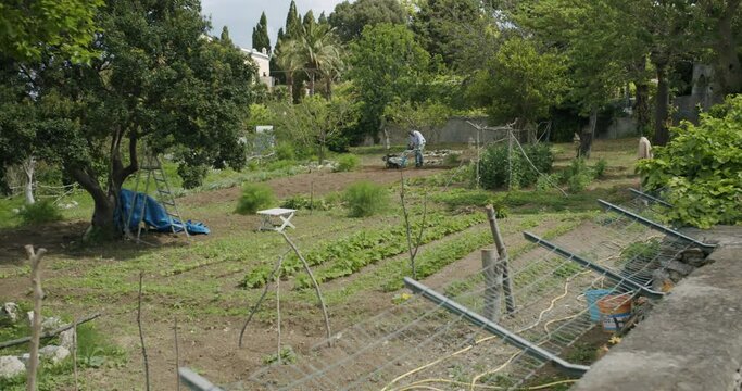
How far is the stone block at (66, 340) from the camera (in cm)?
768.2
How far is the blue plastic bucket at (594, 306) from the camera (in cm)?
668.4
